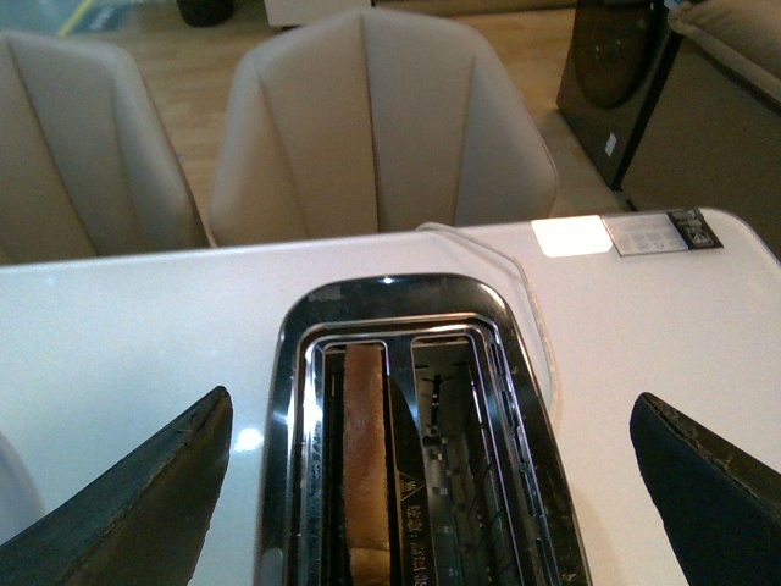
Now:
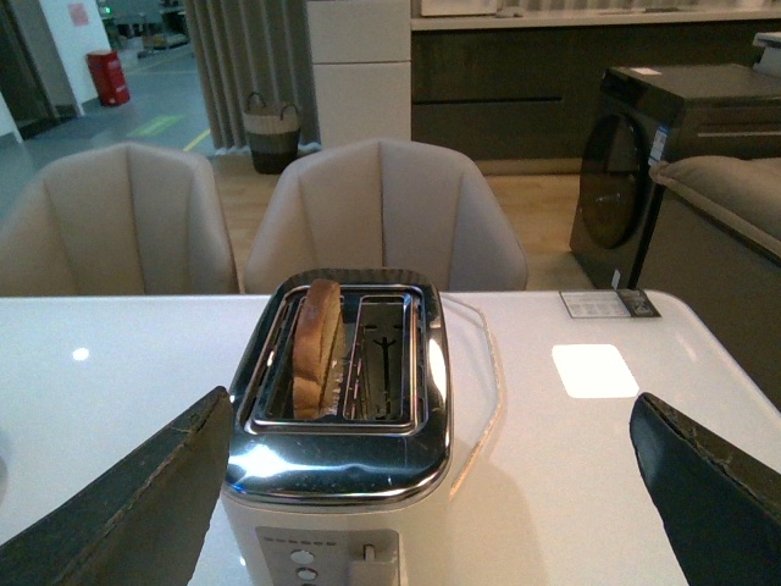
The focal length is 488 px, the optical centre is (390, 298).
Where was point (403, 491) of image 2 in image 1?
out of view
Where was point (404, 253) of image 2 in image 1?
[402, 165]
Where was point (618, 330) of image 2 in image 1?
[676, 270]
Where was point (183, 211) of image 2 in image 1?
[110, 130]
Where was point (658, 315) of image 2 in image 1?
[720, 245]
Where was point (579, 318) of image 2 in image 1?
[628, 255]
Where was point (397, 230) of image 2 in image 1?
[391, 136]
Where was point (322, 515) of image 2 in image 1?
out of view
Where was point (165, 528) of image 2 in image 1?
on the gripper
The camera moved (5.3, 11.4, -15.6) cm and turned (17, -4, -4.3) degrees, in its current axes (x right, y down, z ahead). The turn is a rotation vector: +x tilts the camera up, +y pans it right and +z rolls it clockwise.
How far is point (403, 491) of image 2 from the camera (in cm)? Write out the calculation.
In image 1: out of view, so can't triangulate
Depth ≈ 27.4 cm
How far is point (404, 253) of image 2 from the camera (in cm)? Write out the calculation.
In image 1: (402, 165)
Lens distortion: small
Corrected for the turn = (402, 165) rotated by (-17, 4, 4.3) degrees = (440, 315)
Disparity in y = 315 - 253 = 62 px
Pixels from centre = 315 - 298 = 17 px
Depth = (focal length · move down - pixels from centre · move ahead) / disparity = (488 · 11.4 - 17 · (-15.6)) / 62 = (5563.2 - (-265.2)) / 62 = 5828.4 / 62 = 94.0 cm
